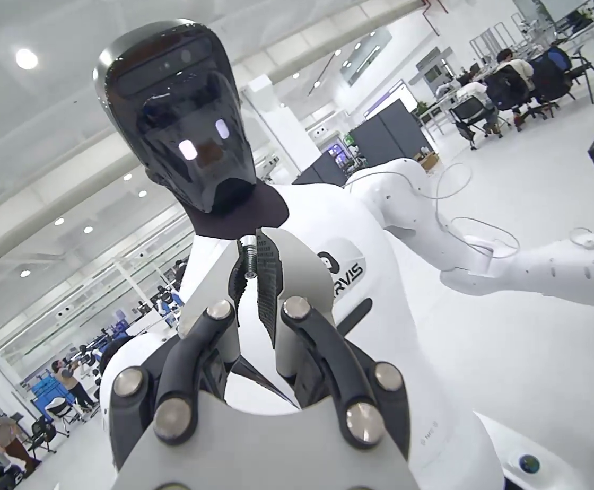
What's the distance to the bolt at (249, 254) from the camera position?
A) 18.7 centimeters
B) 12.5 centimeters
B)
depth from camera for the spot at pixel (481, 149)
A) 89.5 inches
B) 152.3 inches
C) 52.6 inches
B)
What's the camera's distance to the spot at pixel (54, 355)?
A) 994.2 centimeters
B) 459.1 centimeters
B)
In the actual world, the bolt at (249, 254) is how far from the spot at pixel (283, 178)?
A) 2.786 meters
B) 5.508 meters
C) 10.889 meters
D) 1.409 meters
B)
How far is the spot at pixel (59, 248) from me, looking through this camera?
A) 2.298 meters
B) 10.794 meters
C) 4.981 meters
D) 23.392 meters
C)
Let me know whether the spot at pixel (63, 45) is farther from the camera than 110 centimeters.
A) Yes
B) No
A)
